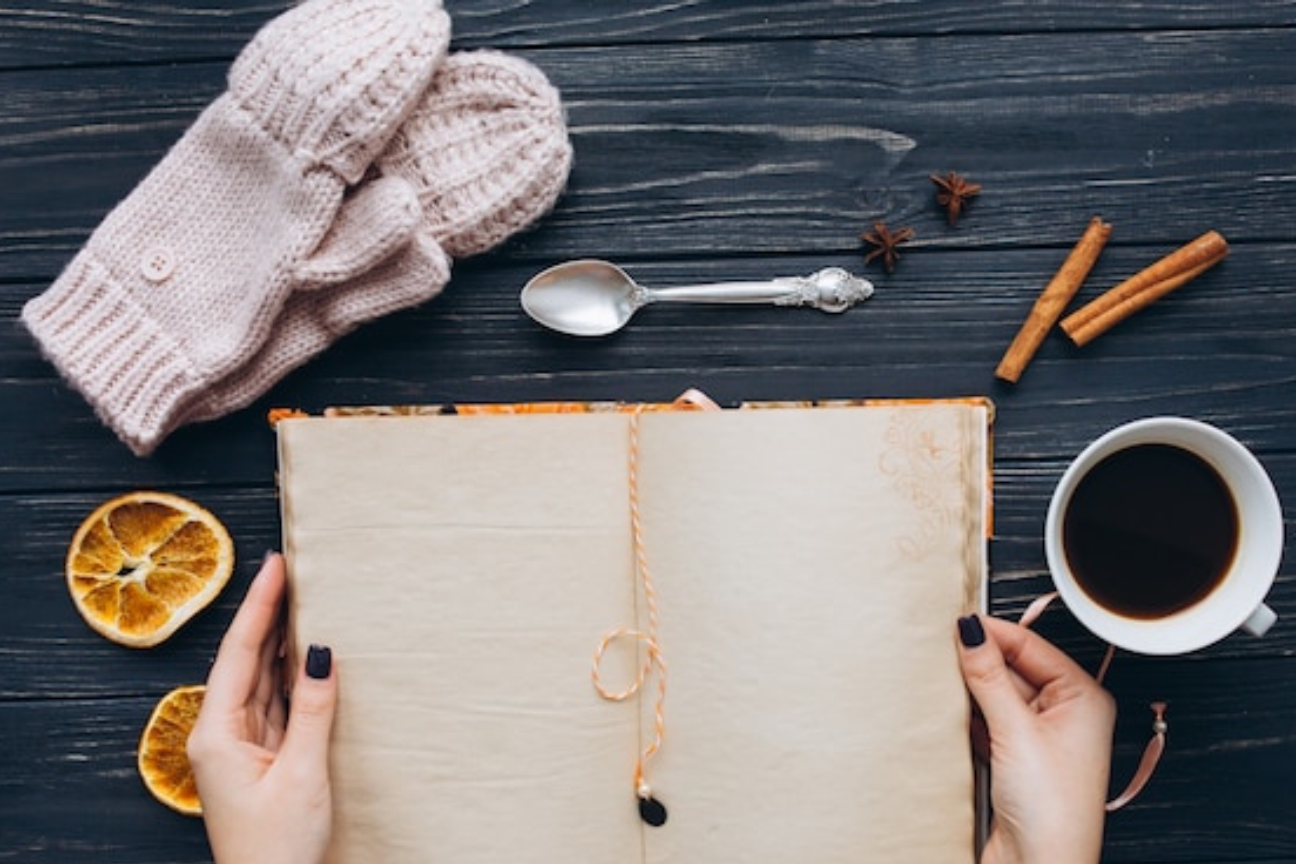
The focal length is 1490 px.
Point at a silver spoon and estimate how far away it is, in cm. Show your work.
Pixel: (621, 297)
Opposite edges: (522, 301), (869, 287)
Size in pixels = √((869 − 522)² + (301 − 287)²) = 347 px
Real size ≈ 14.4 cm
Distance = focal length × real size / size in pixels = 1490 × 14.4 / 347 = 61.8 cm
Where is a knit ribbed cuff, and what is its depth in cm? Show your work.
Pixel: (113, 353)
Opposite edges: (57, 278), (172, 428)
Size in pixels = √((172 − 57)² + (428 − 278)²) = 189 px
Real size ≈ 7.6 cm
Distance = focal length × real size / size in pixels = 1490 × 7.6 / 189 = 59.9 cm
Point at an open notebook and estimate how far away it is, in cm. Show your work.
Pixel: (651, 606)
Opposite edges: (292, 642), (954, 663)
Size in pixels = √((954 − 292)² + (663 − 642)²) = 662 px
Real size ≈ 24.9 cm
Distance = focal length × real size / size in pixels = 1490 × 24.9 / 662 = 56.0 cm
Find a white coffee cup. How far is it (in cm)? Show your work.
Pixel: (1240, 564)
Opposite edges: (1170, 653), (1193, 421)
Size in pixels = √((1193 − 1170)² + (653 − 421)²) = 233 px
Real size ≈ 8.9 cm
Distance = focal length × real size / size in pixels = 1490 × 8.9 / 233 = 56.9 cm
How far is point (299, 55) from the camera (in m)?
0.588
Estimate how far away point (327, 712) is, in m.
0.557
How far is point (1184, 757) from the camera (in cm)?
63.8
